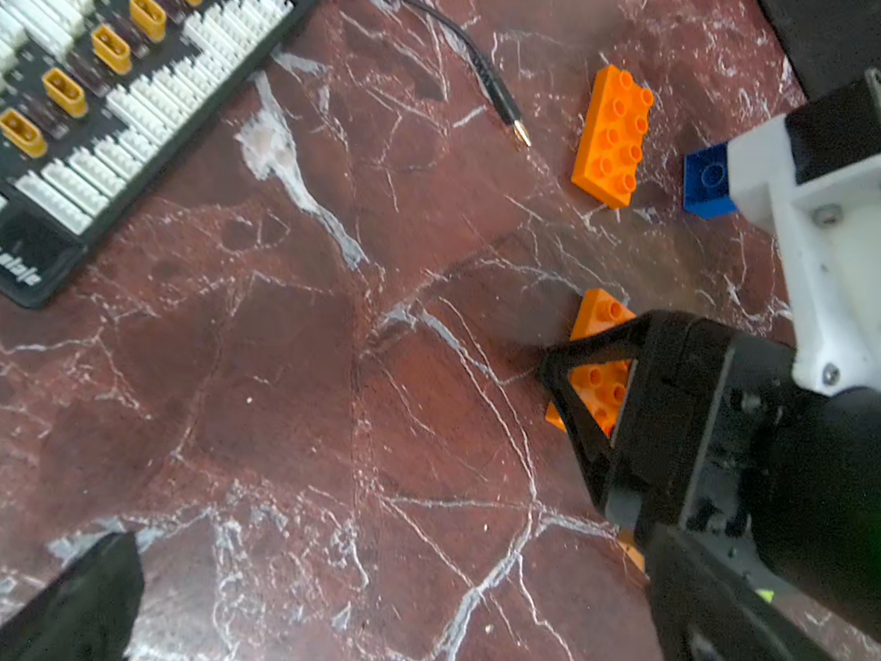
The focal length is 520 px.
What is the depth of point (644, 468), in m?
0.152
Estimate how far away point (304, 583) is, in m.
0.184
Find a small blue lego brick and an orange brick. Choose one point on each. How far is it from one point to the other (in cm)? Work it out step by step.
Small blue lego brick: pixel (707, 180), depth ≈ 29.1 cm
Orange brick: pixel (608, 157), depth ≈ 26.4 cm
Offset in the image plane ≈ 6.7 cm
Depth offset = 29.1 - 26.4 = 2.7 cm
Distance = √(offset in the image plane² + depth offset²) = √(6.7² + 2.7²) = 7.2 cm
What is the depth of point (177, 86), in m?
0.168
